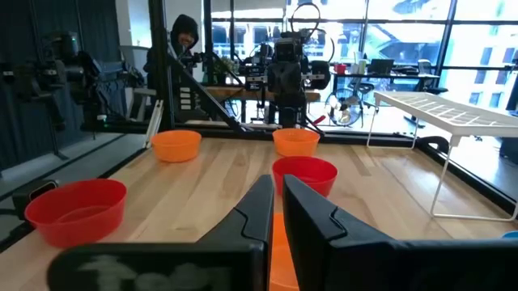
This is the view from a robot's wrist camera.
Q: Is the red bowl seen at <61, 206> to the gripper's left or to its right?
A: Easy: left.
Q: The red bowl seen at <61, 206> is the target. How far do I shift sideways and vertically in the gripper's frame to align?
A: It's 30.4 centimeters left and 16.9 centimeters down.
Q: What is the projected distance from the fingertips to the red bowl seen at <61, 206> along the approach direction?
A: That'd be 23.6 centimeters.
